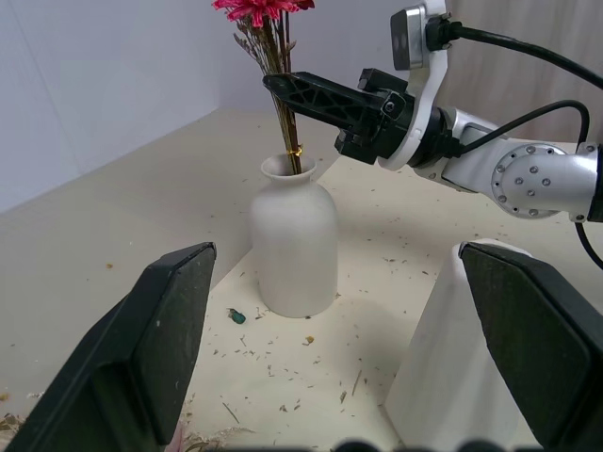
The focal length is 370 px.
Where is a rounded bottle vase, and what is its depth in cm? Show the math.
Pixel: (293, 247)
Edges: (252, 235), (337, 235)
Span in pixels = 337 - 252 = 85 px
Physical span ≈ 7.4 cm
Depth = focal length × physical span / span in pixels = 370 × 7.4 / 85 = 32.2 cm
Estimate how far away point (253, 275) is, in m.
0.402
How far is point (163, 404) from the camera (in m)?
0.068
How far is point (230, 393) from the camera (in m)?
0.288
